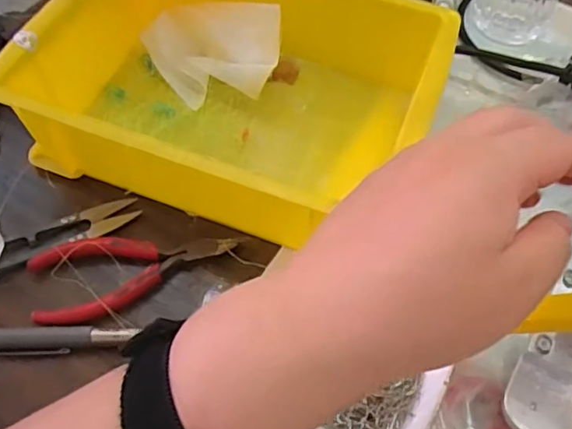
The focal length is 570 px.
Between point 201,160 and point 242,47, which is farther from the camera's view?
point 242,47

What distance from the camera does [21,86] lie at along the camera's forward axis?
0.345 meters

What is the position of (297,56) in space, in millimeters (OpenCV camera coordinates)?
(9, -120, 433)

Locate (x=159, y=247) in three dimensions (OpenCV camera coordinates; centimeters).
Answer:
(-7.6, 2.0, 34.7)

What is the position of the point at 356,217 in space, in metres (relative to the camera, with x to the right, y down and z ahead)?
(0.025, 0.001, 0.201)

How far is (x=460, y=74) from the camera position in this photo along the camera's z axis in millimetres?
429

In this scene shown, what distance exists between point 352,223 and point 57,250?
21.3 cm

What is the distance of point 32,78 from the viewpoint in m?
0.352

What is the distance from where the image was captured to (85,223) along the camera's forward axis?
368mm

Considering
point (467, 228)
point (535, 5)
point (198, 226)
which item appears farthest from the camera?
point (535, 5)

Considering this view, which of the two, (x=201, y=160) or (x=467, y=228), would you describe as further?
(x=201, y=160)

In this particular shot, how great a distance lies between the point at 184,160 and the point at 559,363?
0.222 metres

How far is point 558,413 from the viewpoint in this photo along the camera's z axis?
28.3cm

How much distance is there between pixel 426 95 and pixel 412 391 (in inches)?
6.68

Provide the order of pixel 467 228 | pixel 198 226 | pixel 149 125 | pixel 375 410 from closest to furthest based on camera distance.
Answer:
pixel 467 228
pixel 375 410
pixel 198 226
pixel 149 125

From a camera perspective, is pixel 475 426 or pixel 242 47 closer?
pixel 475 426

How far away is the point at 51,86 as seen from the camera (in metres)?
0.371

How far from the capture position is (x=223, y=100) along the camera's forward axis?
40.8cm

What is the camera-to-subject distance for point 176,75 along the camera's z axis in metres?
0.417

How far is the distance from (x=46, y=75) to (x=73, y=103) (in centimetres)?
3.2

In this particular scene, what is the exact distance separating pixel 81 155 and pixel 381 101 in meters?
0.208

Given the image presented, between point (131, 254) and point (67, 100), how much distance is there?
0.392ft

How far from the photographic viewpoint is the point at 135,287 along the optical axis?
332 mm
